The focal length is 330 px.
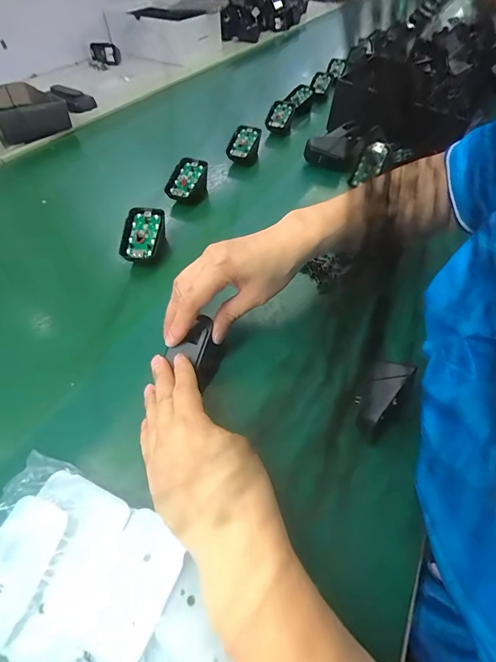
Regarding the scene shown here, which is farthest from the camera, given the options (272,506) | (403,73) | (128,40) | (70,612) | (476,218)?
(128,40)

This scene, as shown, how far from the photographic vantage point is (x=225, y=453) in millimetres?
203

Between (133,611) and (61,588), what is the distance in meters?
0.047

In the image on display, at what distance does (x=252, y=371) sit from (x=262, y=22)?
129.9 centimetres

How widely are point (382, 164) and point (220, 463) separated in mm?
468

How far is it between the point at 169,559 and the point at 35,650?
80 mm

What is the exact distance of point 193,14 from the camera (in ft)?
2.616

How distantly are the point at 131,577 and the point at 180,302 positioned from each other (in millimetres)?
183

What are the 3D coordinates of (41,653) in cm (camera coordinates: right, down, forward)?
(-11.5, 17.9, 20.8)

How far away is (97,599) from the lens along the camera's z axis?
0.707 ft

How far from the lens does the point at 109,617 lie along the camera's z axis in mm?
211

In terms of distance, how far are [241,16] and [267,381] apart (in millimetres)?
1250

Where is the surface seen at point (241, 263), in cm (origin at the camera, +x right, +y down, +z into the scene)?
(-0.5, -5.5, 26.0)

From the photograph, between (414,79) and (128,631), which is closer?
(128,631)

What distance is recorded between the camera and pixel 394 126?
2.524 feet

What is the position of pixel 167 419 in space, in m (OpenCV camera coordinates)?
(-0.052, 0.057, 0.229)

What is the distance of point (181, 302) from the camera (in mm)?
272

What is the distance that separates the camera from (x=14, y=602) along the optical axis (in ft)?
0.716

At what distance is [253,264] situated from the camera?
0.858 feet

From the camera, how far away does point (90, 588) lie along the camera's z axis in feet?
0.716

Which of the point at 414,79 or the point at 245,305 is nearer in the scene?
the point at 245,305

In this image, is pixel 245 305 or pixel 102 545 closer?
pixel 102 545

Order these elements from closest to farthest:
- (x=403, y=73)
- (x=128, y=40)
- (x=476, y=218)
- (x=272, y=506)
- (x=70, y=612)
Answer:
1. (x=272, y=506)
2. (x=70, y=612)
3. (x=476, y=218)
4. (x=403, y=73)
5. (x=128, y=40)
